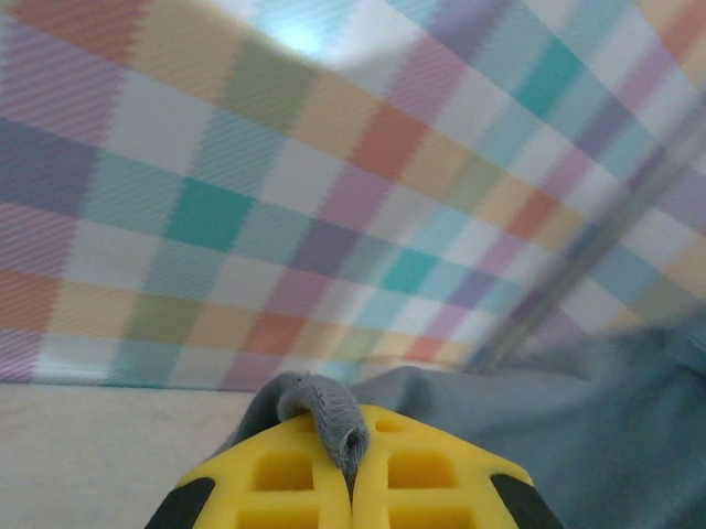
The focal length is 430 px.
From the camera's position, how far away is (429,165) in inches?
24.01

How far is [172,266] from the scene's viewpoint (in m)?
0.554

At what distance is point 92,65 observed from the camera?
1.288ft

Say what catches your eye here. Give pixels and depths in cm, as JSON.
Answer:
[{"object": "t-shirt", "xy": [321, 402], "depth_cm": 7.7}]

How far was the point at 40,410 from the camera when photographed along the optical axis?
0.539 m

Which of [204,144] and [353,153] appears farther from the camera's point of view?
[353,153]

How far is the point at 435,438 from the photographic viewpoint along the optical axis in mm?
74

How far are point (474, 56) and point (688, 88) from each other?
45.0 cm

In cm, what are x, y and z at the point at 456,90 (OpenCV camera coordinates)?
(14.0, -22.4, 55.1)

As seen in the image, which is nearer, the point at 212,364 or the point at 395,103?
the point at 395,103

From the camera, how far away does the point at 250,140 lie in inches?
19.36

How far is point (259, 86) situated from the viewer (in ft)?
1.505

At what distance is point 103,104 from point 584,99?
0.640m

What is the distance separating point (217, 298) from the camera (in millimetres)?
612

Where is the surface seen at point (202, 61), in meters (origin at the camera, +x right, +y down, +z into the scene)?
(-0.142, -0.202, 0.424)

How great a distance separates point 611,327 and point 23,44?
3.195 feet

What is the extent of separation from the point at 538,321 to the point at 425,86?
624 mm

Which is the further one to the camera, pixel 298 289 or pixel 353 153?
pixel 298 289
